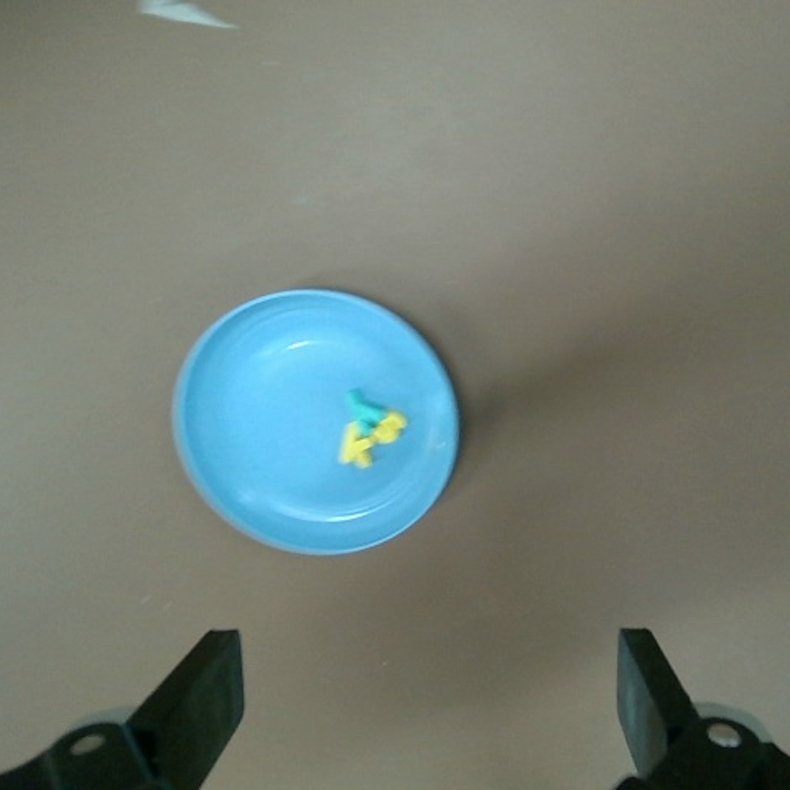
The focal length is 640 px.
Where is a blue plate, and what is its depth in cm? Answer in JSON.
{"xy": [260, 412], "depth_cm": 46.5}
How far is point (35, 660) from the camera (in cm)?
52.8
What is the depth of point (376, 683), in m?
0.541
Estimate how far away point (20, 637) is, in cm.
52.2
